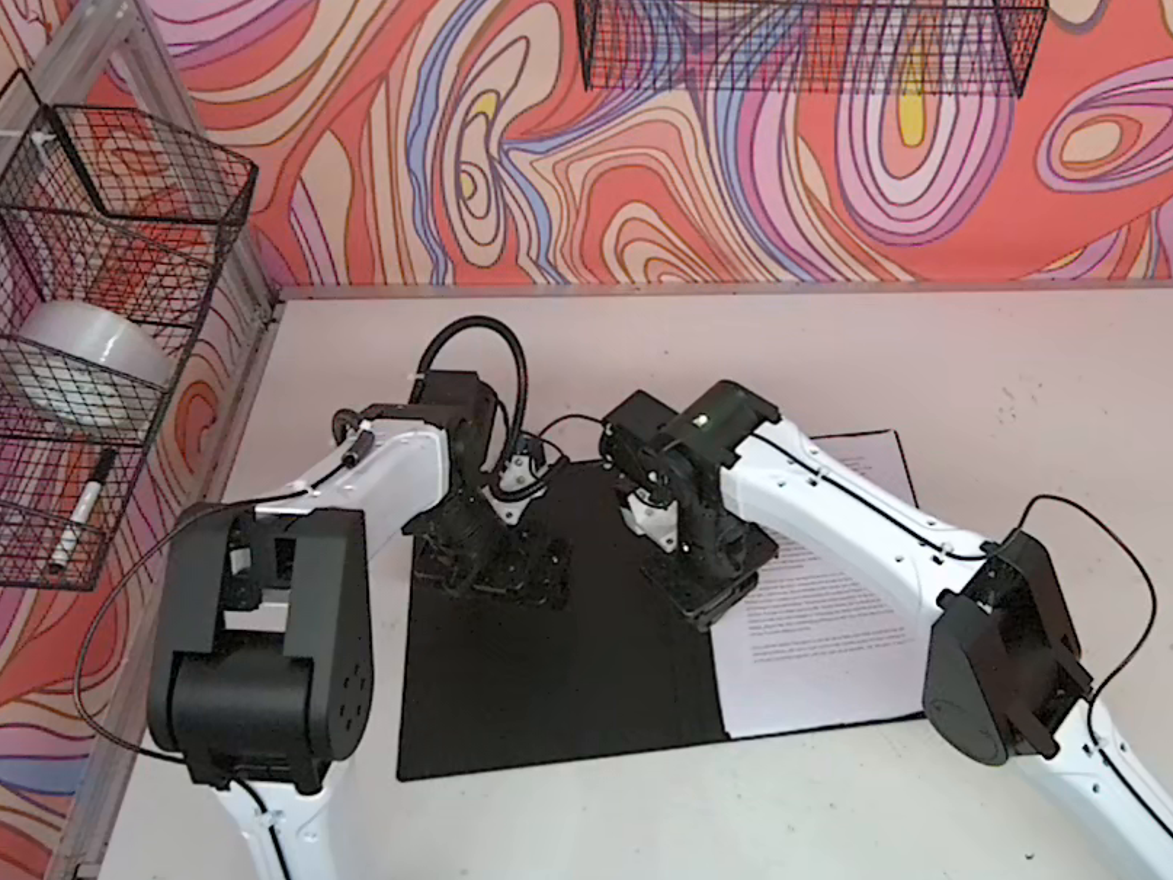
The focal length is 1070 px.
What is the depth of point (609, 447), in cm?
83.7
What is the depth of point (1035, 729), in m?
0.648
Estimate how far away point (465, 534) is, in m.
0.826
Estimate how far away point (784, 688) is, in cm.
92.0
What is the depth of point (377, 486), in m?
0.629
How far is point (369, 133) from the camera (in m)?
1.117
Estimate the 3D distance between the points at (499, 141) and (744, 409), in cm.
54.0
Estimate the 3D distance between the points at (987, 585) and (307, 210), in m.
0.879
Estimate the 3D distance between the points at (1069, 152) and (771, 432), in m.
0.618
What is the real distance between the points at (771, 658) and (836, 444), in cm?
24.3
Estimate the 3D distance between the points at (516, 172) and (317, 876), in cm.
77.0
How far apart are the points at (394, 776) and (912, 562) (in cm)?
49.2
